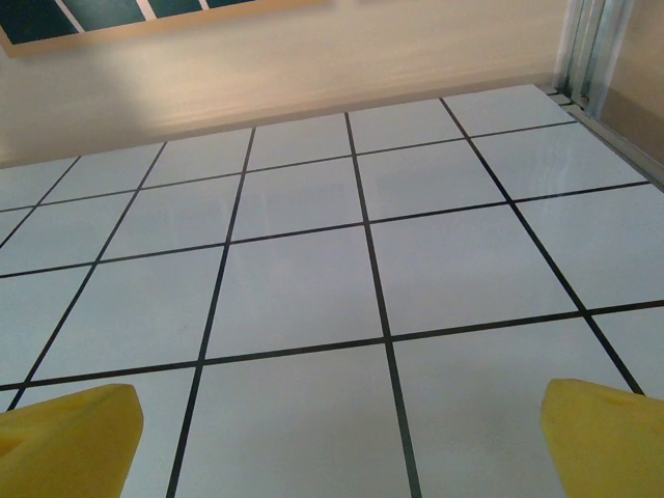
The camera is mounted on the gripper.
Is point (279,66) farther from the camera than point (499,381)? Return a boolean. true
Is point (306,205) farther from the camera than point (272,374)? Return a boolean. true
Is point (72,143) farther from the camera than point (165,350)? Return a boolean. true
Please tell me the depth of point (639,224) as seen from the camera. about 9.7 inches
